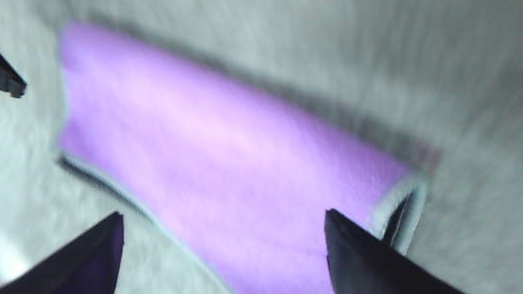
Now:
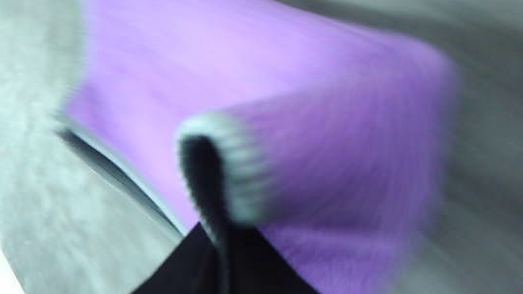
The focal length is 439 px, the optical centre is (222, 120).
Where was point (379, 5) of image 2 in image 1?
[244, 64]
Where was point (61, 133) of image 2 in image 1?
[57, 160]
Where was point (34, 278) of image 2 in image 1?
hidden
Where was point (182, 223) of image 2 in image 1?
[152, 215]
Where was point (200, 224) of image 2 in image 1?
on the gripper
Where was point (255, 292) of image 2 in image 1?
on the gripper
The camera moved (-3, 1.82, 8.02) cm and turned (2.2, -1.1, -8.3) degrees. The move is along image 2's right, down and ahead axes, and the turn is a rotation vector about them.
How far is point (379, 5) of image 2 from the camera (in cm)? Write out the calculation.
In image 1: (244, 64)
Lens distortion: small
Without the rotation = (244, 64) rotated by (-2.2, 1.1, 8.3) degrees = (259, 85)
Disparity in x = 259 − 379 = -120 px
Pixels from centre = 259 − 222 = 37 px
Depth = (focal length × move right − pixels from centre × move ahead) ÷ disparity = (439 × (-3) − 37 × 8.02) ÷ (-120) = (-1317 − 296.74) ÷ (-120) = -1613.74 ÷ (-120) = 13.4 cm
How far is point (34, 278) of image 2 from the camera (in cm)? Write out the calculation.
In image 1: hidden, so can't triangulate
Depth ≈ 35.5 cm
